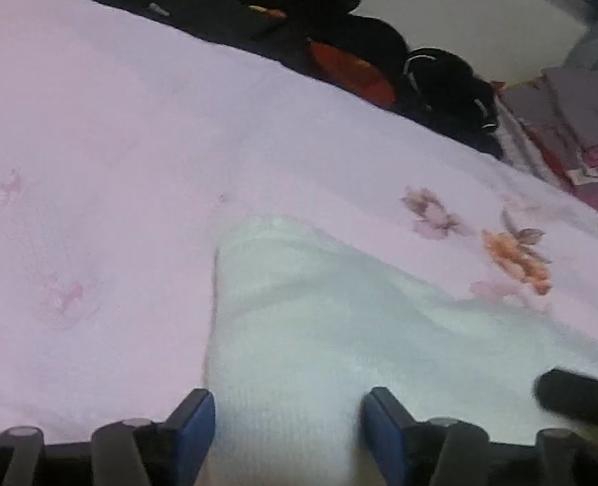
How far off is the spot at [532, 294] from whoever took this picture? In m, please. That's 0.338 meters.
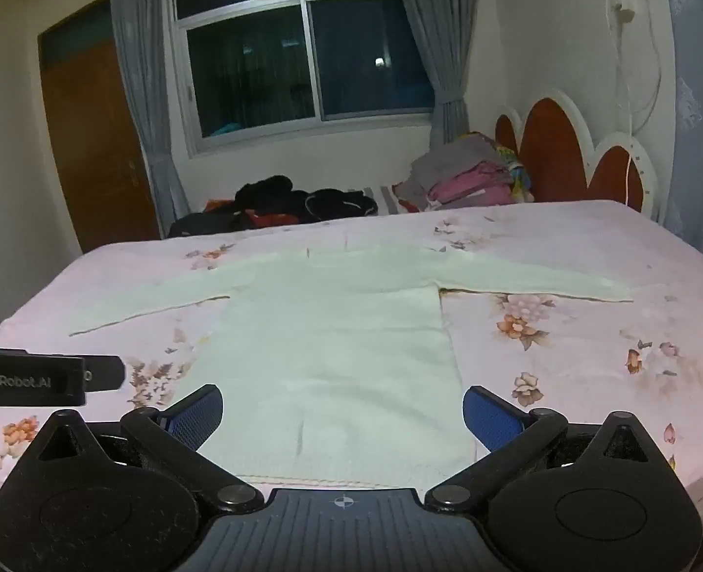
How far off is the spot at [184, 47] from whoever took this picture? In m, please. That's 1.854 meters.
